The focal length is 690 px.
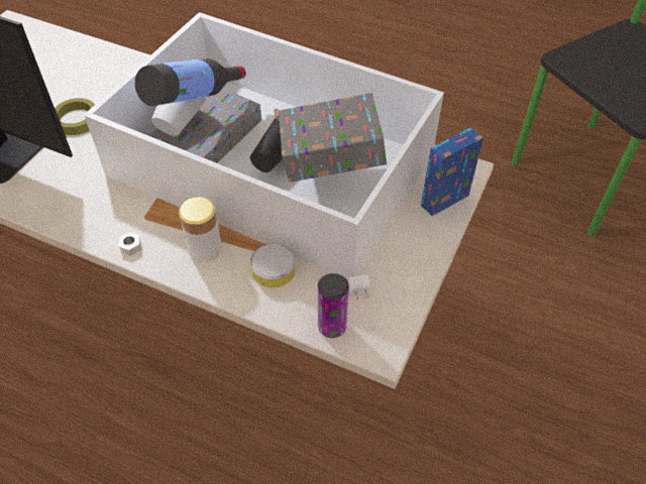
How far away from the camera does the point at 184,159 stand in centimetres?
130.0

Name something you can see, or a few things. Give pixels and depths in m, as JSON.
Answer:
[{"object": "box", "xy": [331, 137], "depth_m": 1.327}, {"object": "plug", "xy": [359, 285], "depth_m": 1.281}, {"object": "can", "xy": [201, 229], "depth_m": 1.265}]

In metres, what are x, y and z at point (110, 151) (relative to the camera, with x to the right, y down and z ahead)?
(-0.435, -0.185, 1.410)

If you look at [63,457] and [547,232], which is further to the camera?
[547,232]

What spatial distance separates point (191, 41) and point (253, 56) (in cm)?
14.7

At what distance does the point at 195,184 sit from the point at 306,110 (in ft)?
0.897

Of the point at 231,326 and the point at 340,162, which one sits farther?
the point at 231,326

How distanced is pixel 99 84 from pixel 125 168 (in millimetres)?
373

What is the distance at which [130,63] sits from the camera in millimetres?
1737

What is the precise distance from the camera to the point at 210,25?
1577 millimetres

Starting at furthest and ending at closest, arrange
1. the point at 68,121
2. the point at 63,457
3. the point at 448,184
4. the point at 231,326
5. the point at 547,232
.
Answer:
the point at 547,232 → the point at 231,326 → the point at 63,457 → the point at 68,121 → the point at 448,184

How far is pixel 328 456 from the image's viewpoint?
1.818m

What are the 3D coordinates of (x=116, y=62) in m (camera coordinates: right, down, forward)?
(-0.521, -0.455, 1.740)

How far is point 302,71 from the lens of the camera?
1.539m

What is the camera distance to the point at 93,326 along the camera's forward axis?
206.5 cm

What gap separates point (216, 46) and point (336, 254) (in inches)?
25.56

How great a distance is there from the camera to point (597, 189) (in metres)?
2.425

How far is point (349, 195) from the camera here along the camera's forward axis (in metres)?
1.454
